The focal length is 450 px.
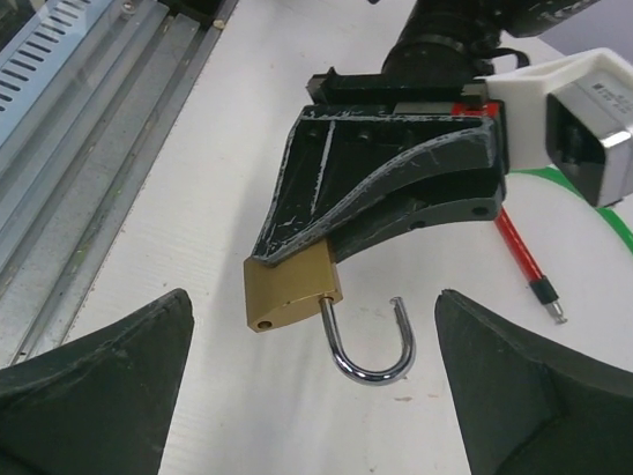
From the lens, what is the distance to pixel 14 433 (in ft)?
0.206

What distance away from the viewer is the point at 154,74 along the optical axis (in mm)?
376

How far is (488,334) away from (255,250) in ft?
0.451

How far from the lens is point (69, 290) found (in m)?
0.277

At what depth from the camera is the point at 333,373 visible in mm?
320

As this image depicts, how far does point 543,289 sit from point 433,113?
0.997 feet

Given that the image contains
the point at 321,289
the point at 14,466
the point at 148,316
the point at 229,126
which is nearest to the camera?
the point at 14,466

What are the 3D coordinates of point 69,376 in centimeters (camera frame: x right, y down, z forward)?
(-4.4, 2.5, 7.9)

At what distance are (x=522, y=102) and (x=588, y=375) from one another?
14.9 cm

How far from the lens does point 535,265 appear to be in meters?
0.443

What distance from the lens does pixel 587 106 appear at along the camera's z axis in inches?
6.82

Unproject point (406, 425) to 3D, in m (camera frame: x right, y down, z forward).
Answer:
(0.066, 0.138, 0.325)

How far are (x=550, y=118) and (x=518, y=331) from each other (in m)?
0.124

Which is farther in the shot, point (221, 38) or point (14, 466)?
point (221, 38)

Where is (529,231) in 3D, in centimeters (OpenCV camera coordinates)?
(23.0, -0.6, 48.2)

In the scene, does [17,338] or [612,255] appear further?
[612,255]

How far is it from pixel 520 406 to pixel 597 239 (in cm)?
53.1

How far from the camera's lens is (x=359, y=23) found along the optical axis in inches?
20.57

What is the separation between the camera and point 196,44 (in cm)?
40.9

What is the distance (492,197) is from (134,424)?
0.596 feet

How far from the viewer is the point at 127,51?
1.230ft

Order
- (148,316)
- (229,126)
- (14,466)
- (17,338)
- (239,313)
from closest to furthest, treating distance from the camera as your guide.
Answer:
(14,466) → (148,316) → (17,338) → (239,313) → (229,126)

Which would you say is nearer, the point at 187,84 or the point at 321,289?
the point at 321,289
